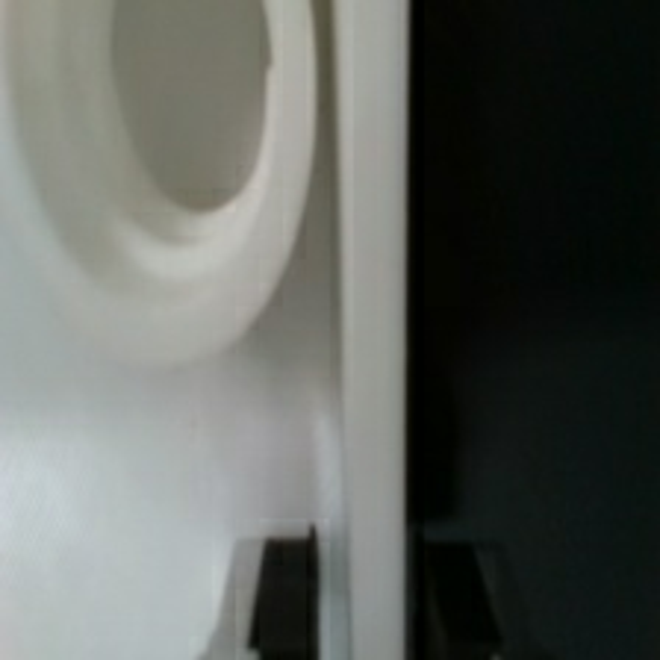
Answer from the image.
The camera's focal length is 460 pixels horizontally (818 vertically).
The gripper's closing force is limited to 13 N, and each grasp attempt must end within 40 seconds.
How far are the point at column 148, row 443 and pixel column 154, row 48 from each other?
4.2 cm
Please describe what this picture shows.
A blurry close-up shows a white surface with a rounded, rimmed opening at the upper left, a pale upright strip near the middle, a very dark area on the right, and two dark gripper fingers at the bottom.
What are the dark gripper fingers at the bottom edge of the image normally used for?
Grasping and holding objects
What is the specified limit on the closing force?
13 N
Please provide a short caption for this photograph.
White surface with a rounded opening
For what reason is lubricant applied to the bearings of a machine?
Lubricant reduces friction and wear between the moving parts.
